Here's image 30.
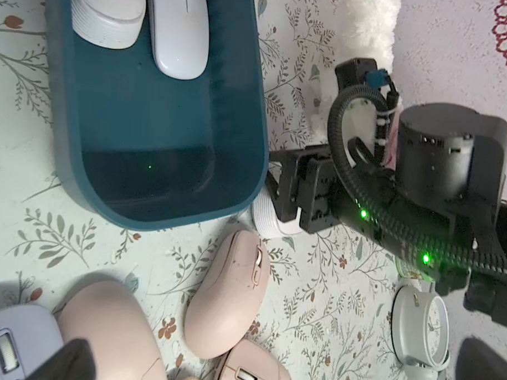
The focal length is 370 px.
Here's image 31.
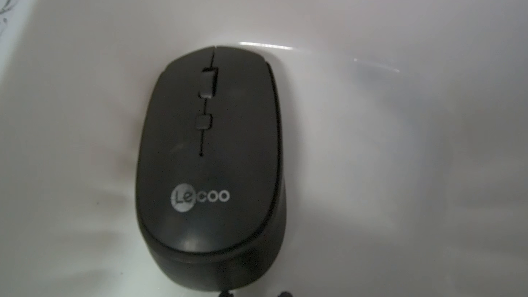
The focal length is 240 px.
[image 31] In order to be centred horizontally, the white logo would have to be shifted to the right.
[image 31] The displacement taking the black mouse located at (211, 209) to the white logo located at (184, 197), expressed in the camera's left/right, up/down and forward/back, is 10 millimetres left, 4 millimetres up and 1 millimetre forward.
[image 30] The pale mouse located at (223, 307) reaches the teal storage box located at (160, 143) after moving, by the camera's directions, 54 millimetres left, 129 millimetres up and 4 millimetres forward.
